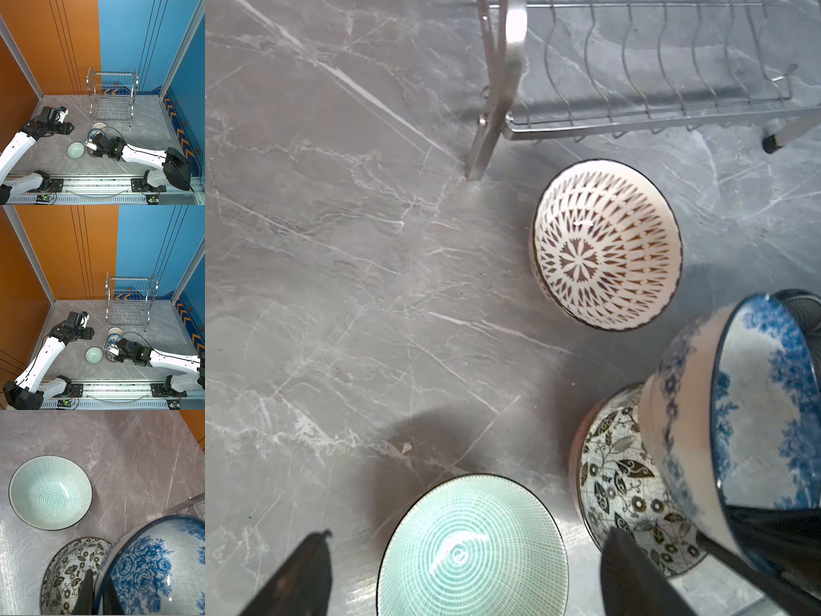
the lattice bowl at (605, 242) depth estimate:
350 millimeters
farther target (the spot at pixel (478, 104), the blue bowl at (756, 400)):
the spot at pixel (478, 104)
range to the spot at pixel (640, 479):
337 millimeters
distance camera to the spot at pixel (698, 404):
189 millimeters
